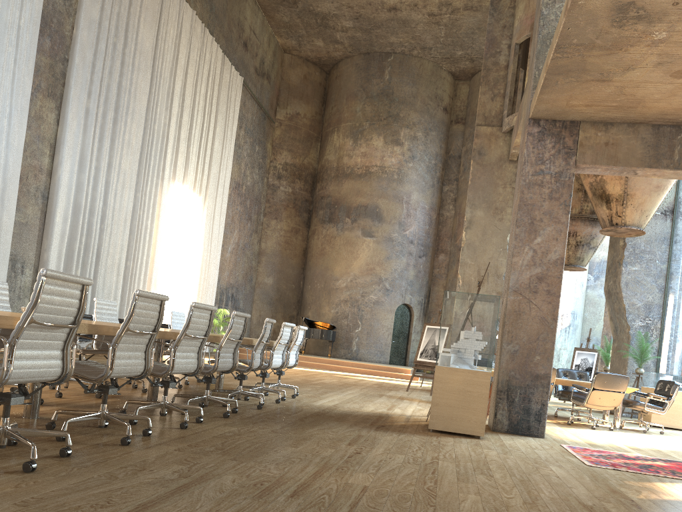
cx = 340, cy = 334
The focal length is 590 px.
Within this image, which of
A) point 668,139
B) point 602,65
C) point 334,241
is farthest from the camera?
point 334,241

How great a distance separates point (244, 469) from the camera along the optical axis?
3560 mm

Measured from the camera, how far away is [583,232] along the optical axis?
1536cm

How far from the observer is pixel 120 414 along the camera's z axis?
4.09m

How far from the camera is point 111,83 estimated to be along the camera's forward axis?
1165 centimetres

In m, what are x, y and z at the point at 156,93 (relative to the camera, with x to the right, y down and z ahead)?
(-4.20, -5.50, 13.31)

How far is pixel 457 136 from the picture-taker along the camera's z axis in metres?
22.6

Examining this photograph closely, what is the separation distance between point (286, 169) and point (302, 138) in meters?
1.46

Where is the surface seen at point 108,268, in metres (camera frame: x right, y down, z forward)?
(-4.90, -1.41, 12.32)

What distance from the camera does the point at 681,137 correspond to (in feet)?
22.5

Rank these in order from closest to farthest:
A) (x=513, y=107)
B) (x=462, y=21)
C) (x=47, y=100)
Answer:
(x=47, y=100), (x=513, y=107), (x=462, y=21)

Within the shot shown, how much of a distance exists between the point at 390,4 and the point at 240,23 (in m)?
4.70

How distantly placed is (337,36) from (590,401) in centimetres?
1679

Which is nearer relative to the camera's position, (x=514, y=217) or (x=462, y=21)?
(x=514, y=217)

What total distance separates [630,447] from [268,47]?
1859 cm

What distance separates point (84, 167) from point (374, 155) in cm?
1220

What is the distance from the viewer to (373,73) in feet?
70.0

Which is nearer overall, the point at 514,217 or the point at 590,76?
the point at 590,76

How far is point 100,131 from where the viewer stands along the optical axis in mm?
11584

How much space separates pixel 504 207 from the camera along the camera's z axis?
550 inches

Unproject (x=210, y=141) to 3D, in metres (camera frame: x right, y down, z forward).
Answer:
(-3.66, -5.46, 16.46)

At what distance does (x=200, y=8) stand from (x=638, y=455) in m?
15.0

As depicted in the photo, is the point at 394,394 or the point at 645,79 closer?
the point at 645,79
